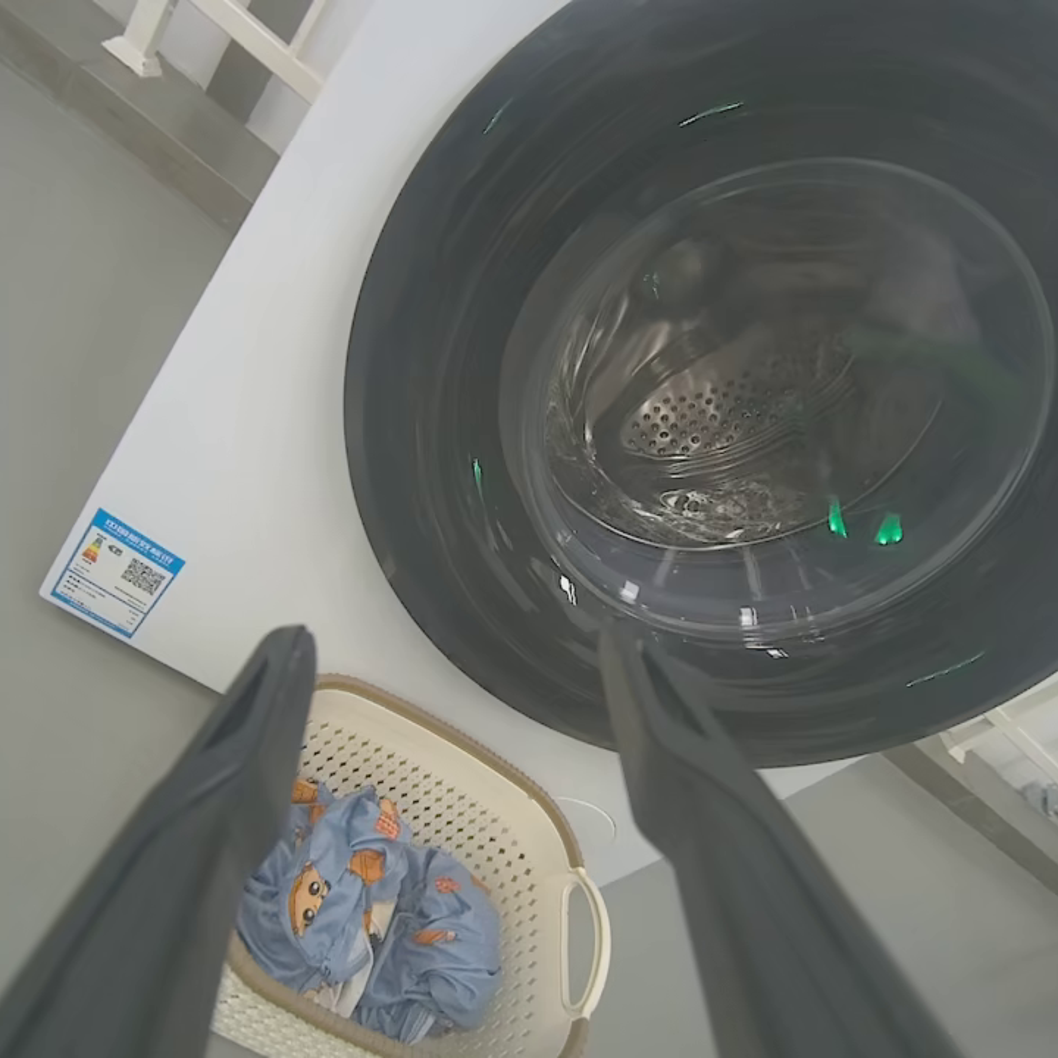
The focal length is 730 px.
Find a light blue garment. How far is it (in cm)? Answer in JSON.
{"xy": [429, 994], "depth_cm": 48.8}
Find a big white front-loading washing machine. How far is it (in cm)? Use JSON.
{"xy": [782, 328], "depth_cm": 42.1}
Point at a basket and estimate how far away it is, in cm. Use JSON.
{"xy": [482, 813], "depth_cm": 59.5}
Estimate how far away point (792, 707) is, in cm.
49.7
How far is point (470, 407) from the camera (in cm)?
40.7
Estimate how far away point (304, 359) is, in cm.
40.6
